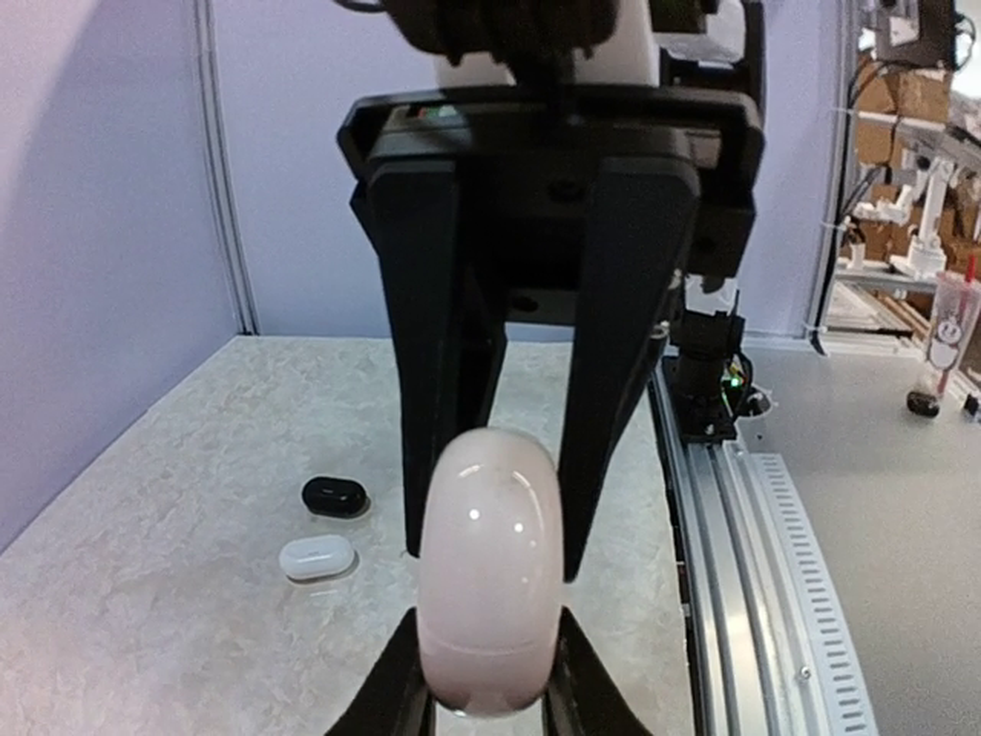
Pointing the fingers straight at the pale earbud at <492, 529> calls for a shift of 1 millimetre right and 36 millimetres up.
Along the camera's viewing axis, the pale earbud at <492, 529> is 69 millimetres out.
